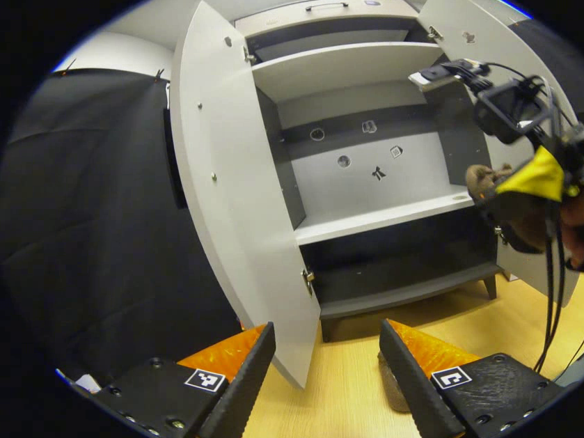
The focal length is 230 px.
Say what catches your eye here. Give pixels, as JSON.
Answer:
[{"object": "brown shoe", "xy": [480, 177]}, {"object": "yellow wood floor", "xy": [340, 407]}, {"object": "handle", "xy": [326, 5]}]

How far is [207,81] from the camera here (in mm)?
249

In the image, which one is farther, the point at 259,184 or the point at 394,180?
the point at 394,180

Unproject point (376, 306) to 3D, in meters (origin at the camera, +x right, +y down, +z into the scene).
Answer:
(0.195, 0.238, 0.468)

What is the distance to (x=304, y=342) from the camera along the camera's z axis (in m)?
0.395

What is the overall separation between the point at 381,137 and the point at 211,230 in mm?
680

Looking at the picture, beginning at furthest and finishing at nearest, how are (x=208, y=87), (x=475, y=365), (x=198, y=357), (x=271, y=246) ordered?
(x=271, y=246) > (x=208, y=87) > (x=198, y=357) > (x=475, y=365)

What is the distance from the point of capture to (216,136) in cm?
27.4

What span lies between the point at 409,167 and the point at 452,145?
7.26 inches

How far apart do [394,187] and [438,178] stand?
0.184 m

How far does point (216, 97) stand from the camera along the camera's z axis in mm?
279

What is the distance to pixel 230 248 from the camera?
25.9cm

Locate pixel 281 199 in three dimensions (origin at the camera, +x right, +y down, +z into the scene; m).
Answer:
(-0.025, -0.050, 0.506)

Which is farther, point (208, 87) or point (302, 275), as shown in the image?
point (302, 275)

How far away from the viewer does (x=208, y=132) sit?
25.5 centimetres

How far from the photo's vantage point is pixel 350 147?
703 mm

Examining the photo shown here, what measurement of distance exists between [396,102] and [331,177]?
0.406 m

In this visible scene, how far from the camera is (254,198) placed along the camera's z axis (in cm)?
36.7
